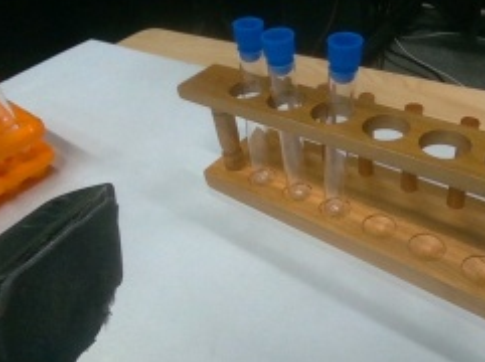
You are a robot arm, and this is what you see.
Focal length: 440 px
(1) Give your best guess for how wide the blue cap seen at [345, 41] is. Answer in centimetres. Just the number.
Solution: 1.4
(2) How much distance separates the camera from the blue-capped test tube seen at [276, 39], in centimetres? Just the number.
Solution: 21.6
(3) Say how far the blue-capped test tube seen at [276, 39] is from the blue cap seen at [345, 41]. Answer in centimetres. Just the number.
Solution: 3.5
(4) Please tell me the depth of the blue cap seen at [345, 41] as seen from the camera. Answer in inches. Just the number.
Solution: 8.1
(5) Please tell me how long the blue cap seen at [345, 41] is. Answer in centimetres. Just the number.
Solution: 2.1
